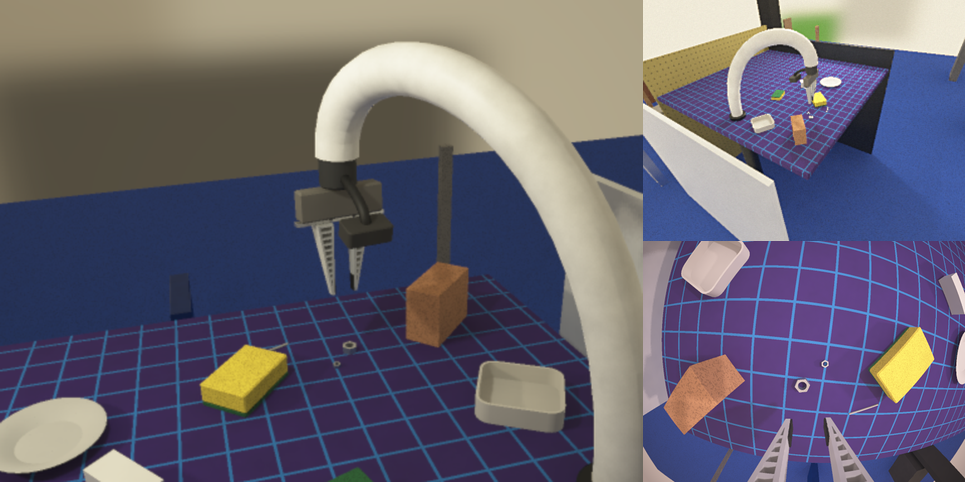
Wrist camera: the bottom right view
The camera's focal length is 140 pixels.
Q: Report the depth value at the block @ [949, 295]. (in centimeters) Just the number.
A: 16.5
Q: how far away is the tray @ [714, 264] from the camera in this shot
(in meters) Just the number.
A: 0.171
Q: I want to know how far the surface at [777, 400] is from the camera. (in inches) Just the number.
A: 8.6
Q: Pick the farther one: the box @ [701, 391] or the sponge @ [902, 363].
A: sponge
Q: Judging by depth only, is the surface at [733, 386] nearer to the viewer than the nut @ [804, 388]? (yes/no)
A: Yes
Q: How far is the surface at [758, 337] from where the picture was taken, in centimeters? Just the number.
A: 20.0
